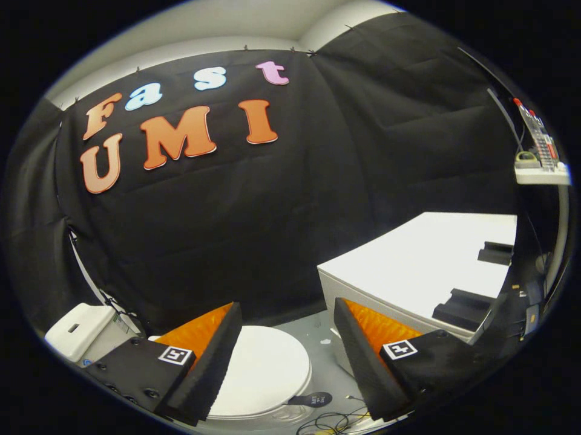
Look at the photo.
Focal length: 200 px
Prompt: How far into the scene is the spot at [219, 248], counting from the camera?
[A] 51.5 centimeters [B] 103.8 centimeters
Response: B

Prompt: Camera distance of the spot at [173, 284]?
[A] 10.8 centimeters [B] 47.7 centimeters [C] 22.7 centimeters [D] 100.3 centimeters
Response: D

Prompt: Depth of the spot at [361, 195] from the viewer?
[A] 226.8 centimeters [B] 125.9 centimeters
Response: B

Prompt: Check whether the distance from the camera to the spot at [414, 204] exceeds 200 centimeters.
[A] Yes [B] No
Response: B

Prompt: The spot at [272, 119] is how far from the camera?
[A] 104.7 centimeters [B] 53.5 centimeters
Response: A

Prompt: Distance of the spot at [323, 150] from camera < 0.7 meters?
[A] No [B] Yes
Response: A

